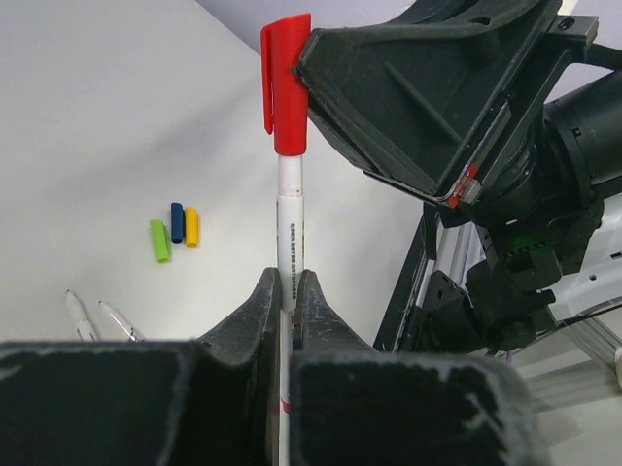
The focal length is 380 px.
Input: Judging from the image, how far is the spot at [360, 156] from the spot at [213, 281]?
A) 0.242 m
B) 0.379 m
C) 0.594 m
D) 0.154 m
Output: A
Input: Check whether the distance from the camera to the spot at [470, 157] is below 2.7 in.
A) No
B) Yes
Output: A
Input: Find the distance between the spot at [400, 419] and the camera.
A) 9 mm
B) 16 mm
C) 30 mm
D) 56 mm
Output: C
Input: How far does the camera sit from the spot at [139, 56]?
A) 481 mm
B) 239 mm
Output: A
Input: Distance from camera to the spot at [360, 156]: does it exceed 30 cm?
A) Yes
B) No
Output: B
